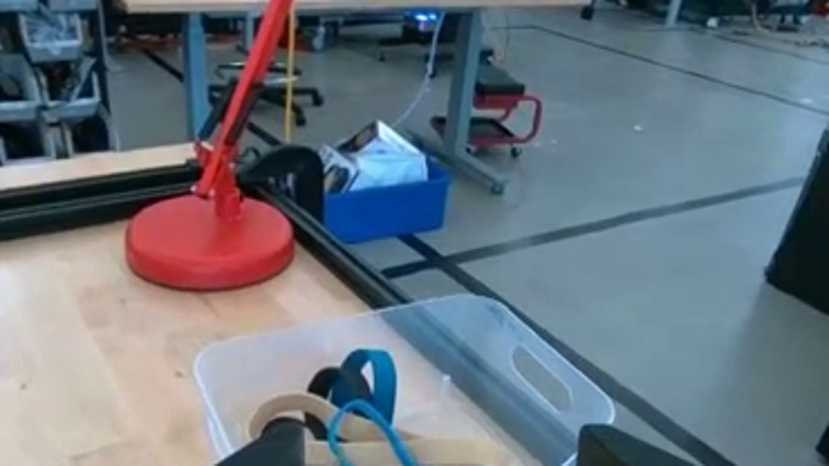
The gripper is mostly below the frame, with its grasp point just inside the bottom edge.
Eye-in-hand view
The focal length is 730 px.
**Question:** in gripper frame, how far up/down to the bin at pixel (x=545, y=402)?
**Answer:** 13.6 cm down

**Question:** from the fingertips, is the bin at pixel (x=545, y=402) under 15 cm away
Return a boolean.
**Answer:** False

